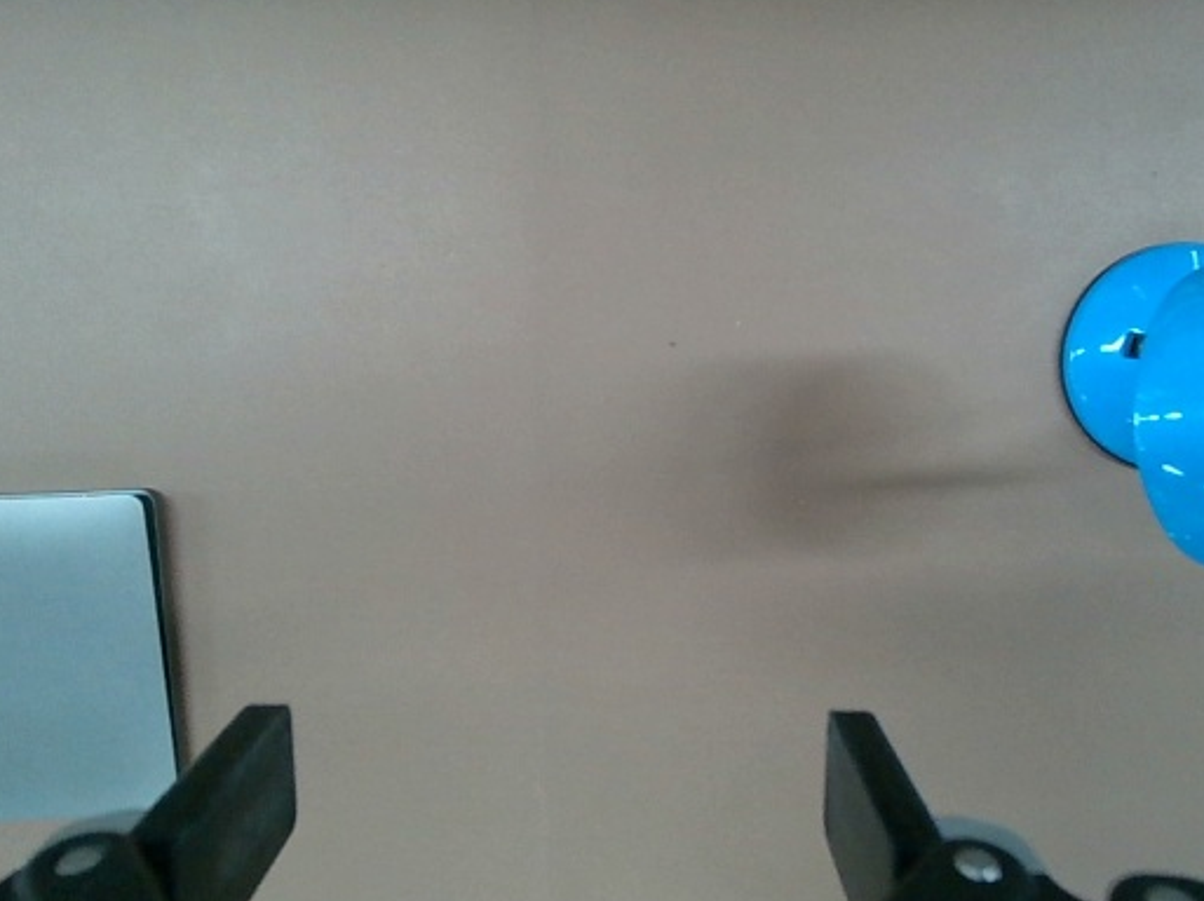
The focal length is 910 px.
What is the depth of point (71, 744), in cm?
57.4
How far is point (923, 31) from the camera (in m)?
0.55
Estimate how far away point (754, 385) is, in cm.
56.4
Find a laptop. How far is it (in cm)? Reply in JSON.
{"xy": [19, 613], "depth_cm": 56.6}
